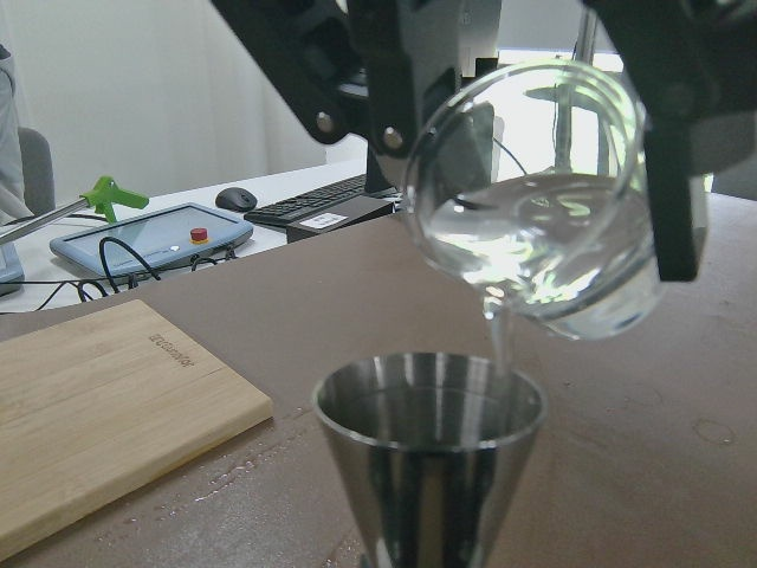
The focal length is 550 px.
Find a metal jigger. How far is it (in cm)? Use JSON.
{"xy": [429, 414], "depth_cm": 13.2}
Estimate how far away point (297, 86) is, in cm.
13.4
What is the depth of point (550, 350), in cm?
52.9
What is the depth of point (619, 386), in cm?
47.6
